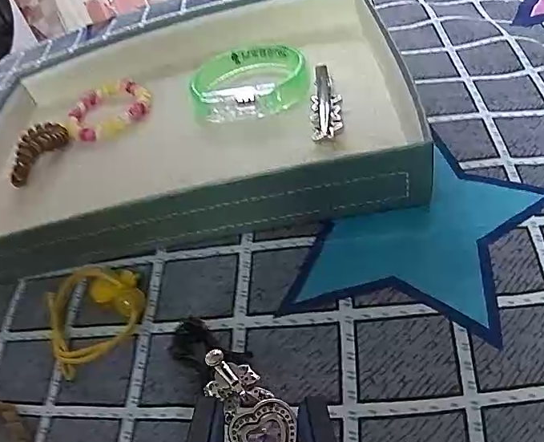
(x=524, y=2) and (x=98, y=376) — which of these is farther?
(x=524, y=2)

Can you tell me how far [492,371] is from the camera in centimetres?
15.8

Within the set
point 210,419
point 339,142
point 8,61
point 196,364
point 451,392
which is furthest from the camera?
point 8,61

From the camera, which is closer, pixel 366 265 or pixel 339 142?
pixel 366 265

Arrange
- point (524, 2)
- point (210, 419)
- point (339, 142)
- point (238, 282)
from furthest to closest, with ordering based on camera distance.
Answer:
point (524, 2), point (339, 142), point (238, 282), point (210, 419)

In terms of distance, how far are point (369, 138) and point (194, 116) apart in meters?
0.115

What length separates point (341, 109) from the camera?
0.912 feet

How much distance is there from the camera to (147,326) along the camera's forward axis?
0.208 m

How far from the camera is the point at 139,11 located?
0.489 meters

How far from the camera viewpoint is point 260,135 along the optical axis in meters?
0.276

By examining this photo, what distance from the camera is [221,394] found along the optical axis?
131 mm

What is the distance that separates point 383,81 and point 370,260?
0.450 feet

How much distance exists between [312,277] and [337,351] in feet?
0.122

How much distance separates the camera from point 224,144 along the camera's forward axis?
27.9 centimetres

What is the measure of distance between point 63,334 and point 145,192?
0.300 feet

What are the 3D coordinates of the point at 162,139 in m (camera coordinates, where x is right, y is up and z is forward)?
(-0.067, 0.051, 0.297)

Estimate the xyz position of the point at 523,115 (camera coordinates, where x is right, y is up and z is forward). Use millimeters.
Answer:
(140, 63, 247)

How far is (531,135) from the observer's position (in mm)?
235

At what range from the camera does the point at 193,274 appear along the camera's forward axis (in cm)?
22.2

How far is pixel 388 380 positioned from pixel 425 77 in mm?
199

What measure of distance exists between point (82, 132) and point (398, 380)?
259mm

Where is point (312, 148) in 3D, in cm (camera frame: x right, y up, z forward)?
(2.2, 3.8, 25.9)
